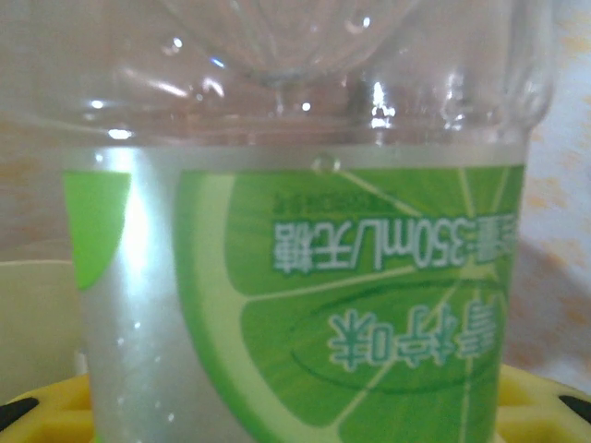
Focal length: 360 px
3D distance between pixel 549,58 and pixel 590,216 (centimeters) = 20.8
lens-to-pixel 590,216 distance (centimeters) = 46.8
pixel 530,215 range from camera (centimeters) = 51.1
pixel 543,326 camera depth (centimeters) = 56.3
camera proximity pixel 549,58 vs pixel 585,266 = pixel 549,58
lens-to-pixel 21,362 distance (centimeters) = 24.5
